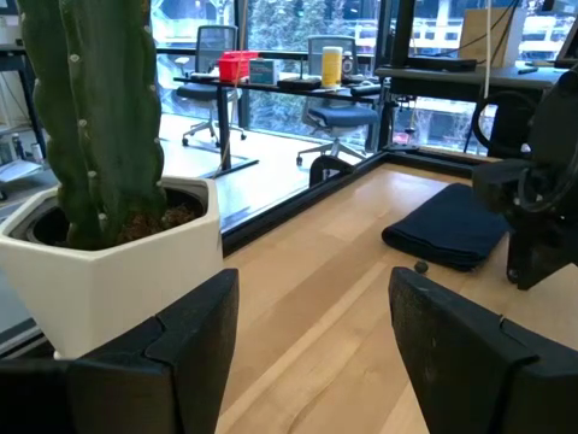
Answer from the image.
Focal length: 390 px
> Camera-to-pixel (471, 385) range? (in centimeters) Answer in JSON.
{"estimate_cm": 6.8}
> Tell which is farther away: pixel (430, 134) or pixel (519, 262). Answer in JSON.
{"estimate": "pixel (430, 134)"}
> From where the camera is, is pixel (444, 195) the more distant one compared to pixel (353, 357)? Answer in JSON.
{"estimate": true}
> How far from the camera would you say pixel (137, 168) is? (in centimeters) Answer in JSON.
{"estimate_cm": 23.6}
